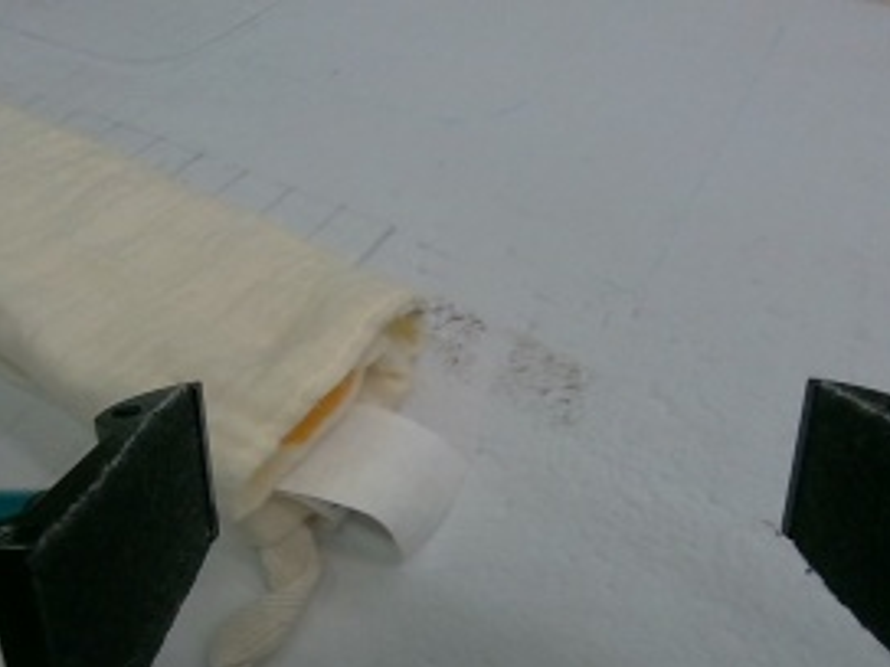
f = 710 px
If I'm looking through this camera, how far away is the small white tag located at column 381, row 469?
About 0.157 m
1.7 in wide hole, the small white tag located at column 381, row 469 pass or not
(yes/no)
Yes
